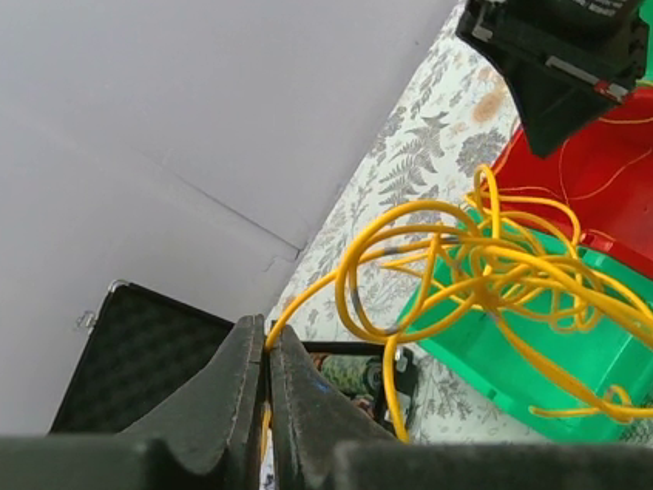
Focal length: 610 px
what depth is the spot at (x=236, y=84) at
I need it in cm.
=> 76.6 cm.
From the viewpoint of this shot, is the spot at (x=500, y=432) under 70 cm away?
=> Yes.
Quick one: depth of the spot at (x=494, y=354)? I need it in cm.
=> 52.7 cm.
